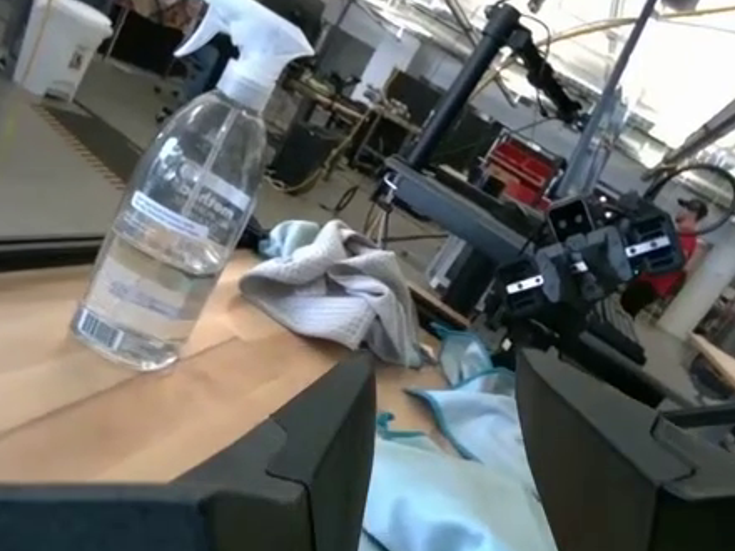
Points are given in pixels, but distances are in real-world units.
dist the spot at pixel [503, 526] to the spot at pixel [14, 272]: 38.4cm
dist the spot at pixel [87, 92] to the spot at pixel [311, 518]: 498.9cm
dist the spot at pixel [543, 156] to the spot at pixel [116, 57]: 383.5cm
